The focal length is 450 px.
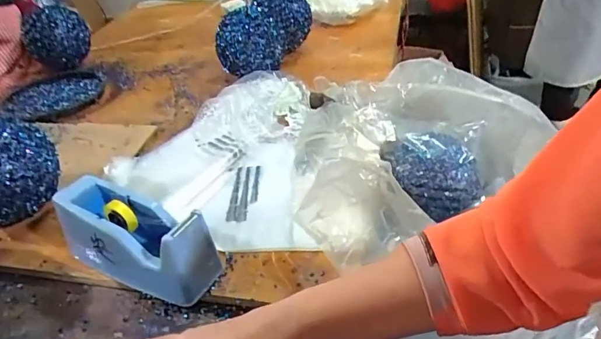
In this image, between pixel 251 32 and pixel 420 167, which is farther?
pixel 251 32

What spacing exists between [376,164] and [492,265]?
0.494 feet

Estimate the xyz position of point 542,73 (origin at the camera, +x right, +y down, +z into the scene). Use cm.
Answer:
(74.2, -29.4, 136.8)

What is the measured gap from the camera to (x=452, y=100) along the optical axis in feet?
2.35

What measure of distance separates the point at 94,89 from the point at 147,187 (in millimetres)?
400

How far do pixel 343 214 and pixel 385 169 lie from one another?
0.09 meters

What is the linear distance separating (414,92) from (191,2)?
3.222 feet

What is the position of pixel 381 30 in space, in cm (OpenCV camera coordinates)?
(21.8, -37.5, 120.5)

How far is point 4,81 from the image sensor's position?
1211mm

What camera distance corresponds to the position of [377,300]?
0.36 metres

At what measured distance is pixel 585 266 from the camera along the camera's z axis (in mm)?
309

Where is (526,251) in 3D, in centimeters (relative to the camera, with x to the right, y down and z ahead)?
(16.2, 5.8, 31.9)

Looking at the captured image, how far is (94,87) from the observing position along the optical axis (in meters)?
0.98

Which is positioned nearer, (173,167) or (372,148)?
(372,148)

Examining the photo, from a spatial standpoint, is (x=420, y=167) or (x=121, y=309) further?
(x=420, y=167)

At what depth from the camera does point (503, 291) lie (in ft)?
1.16

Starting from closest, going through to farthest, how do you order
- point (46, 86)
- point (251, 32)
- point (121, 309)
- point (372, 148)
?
point (121, 309), point (372, 148), point (251, 32), point (46, 86)

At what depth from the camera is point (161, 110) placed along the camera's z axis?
92.0cm

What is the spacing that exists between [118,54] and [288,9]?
0.51 m

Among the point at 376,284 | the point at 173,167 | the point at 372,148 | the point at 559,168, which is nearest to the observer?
the point at 559,168

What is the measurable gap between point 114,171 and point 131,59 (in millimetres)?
593

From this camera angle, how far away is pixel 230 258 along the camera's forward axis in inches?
22.23

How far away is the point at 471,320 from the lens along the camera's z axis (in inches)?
14.45
